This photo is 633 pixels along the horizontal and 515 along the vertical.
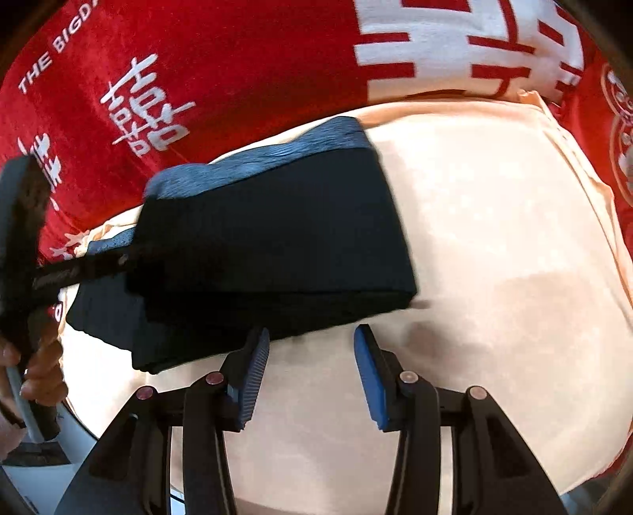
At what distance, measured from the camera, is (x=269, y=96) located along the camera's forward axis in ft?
0.756

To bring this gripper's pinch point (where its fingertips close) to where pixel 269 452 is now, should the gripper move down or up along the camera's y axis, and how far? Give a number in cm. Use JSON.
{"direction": "down", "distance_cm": 11.8}

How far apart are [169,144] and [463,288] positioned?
390mm

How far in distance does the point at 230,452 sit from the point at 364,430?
0.126 metres

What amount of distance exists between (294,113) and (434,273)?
238 mm

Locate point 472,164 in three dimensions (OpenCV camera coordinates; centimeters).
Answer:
(15.9, -10.2, 18.4)

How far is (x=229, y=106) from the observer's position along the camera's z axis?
0.773 ft

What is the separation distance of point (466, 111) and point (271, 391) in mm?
357

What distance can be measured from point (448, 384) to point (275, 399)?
0.135 m

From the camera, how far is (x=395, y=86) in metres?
0.202

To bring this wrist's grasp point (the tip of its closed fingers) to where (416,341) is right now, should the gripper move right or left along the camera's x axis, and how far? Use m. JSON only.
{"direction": "right", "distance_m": 0.078}

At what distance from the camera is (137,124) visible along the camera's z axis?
23.7 cm

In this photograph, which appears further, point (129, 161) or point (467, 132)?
point (129, 161)

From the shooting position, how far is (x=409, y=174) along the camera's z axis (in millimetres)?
206

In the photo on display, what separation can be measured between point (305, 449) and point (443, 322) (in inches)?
5.76

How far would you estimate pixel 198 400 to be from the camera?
0.207ft

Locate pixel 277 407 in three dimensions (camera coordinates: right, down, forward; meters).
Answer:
(-0.026, 0.111, 0.173)

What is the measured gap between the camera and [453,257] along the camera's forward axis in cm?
17.2

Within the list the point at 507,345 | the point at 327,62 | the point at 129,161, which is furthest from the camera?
the point at 129,161

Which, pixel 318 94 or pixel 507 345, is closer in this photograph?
pixel 507 345

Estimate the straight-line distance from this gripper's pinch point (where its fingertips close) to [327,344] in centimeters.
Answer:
5.5

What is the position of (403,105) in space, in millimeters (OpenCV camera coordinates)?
(107, -186, 218)

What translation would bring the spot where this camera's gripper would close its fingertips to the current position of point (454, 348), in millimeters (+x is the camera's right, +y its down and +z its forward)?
(106, 22, 22)

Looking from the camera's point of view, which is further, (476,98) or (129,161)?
(129,161)

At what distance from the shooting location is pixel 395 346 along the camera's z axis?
0.167 metres

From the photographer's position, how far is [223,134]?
0.889ft

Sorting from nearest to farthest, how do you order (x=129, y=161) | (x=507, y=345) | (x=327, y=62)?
(x=507, y=345)
(x=327, y=62)
(x=129, y=161)
